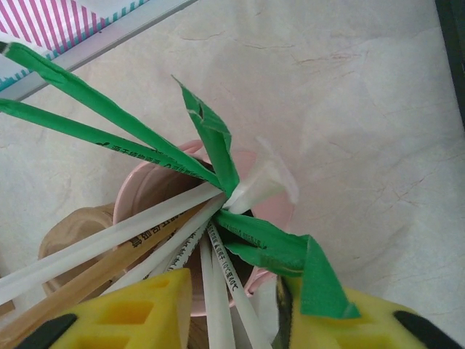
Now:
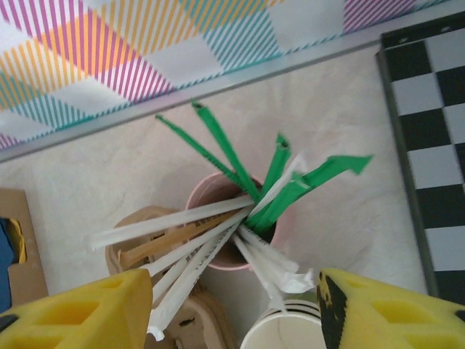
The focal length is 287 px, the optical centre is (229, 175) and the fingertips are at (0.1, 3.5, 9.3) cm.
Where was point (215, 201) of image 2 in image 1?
[163, 199]
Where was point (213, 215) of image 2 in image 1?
[162, 221]
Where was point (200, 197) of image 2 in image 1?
[139, 196]
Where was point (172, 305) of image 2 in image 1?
out of view
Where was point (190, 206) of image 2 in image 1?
[122, 217]
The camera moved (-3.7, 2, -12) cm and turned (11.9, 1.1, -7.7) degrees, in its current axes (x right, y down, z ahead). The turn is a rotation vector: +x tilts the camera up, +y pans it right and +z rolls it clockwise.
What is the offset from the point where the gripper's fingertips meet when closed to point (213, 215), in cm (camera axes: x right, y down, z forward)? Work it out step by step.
In image 1: (162, 221)
Lens distortion: small
With the camera's turn undone = (162, 221) rotated by (-11.9, -1.1, 7.7) degrees = (142, 275)
Shift in x = 142 - 213 = -71 px
Pixels from centre = 142 - 229 = -87 px
Depth = (focal length * move right - pixels from centre * move ahead) / shift = (287 * (-3.7) - (-87) * (-12)) / (-71) = (-1061.9 - 1044) / (-71) = -2105.9 / (-71) = 29.7 cm
Right of the camera = (x - centre x) * depth / focal length = (213 - 229) * 29.7 / 287 = -1.7 cm
Down from the camera = (y - centre y) * depth / focal length = (215 - 175) * 29.7 / 287 = 4.1 cm
From the fingertips = (right, down, depth) - fingertips = (-1.7, 4.1, 29.7) - (0.1, 3.5, 9.3) = (-1.8, 0.6, 20.4) cm
Between the fingers? no
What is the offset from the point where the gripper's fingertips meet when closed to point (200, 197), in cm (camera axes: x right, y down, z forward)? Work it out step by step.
In image 1: (139, 196)
Lens distortion: small
With the camera's turn undone = (139, 196) rotated by (-11.9, -1.1, 7.7) degrees = (124, 245)
Shift in x = 124 - 200 = -76 px
Pixels from centre = 124 - 229 = -105 px
Depth = (focal length * move right - pixels from centre * move ahead) / shift = (287 * (-3.7) - (-105) * (-12)) / (-76) = (-1061.9 - 1260) / (-76) = -2321.9 / (-76) = 30.6 cm
Right of the camera = (x - centre x) * depth / focal length = (200 - 229) * 30.6 / 287 = -3.1 cm
Down from the camera = (y - centre y) * depth / focal length = (197 - 175) * 30.6 / 287 = 2.3 cm
From the fingertips = (right, down, depth) - fingertips = (-3.1, 2.3, 30.6) - (0.1, 3.5, 9.3) = (-3.2, -1.2, 21.3) cm
Between the fingers? no
